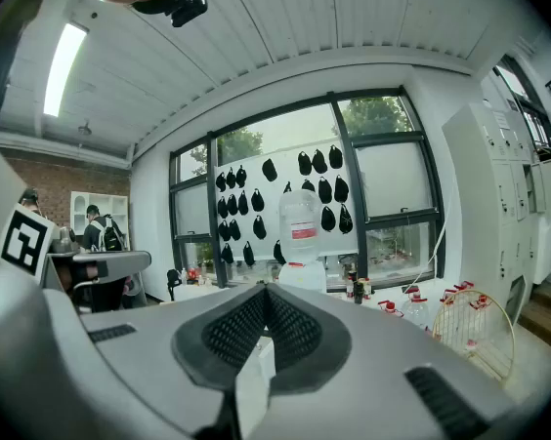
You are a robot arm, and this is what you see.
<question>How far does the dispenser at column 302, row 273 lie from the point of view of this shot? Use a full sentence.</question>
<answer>The camera is separated from the dispenser at column 302, row 273 by 90.1 cm.</answer>
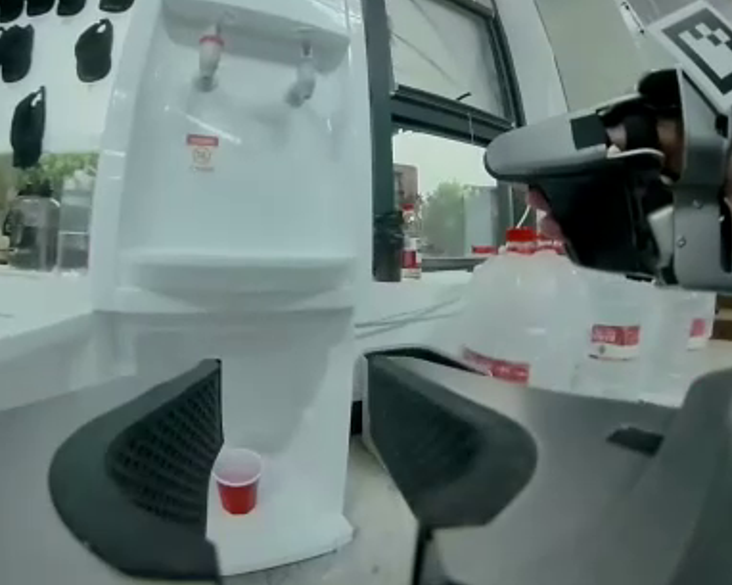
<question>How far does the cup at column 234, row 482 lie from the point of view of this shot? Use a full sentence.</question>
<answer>The camera is separated from the cup at column 234, row 482 by 36.3 cm.</answer>
